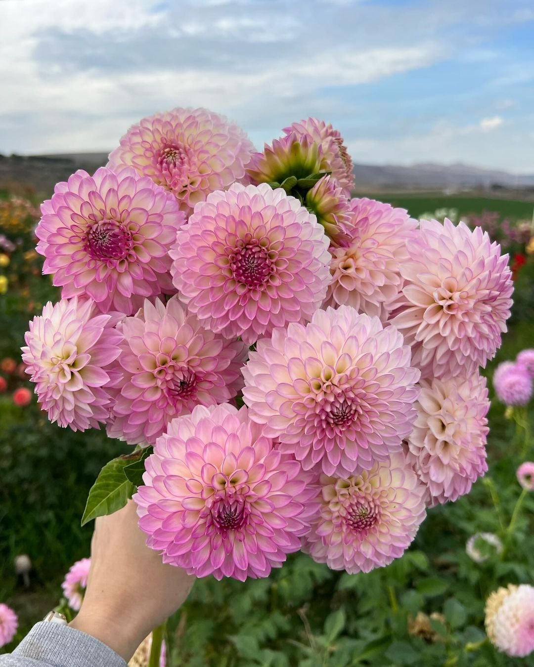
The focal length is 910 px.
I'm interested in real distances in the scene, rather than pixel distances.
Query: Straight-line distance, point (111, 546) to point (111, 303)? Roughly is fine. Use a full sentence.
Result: The vector from point (111, 546) to point (111, 303) has a length of 22 centimeters.
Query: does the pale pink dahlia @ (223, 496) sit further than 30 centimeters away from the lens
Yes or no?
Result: Yes
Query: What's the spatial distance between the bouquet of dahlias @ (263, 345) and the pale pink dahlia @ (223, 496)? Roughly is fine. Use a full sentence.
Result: The direct distance between the bouquet of dahlias @ (263, 345) and the pale pink dahlia @ (223, 496) works out to 9 centimeters.
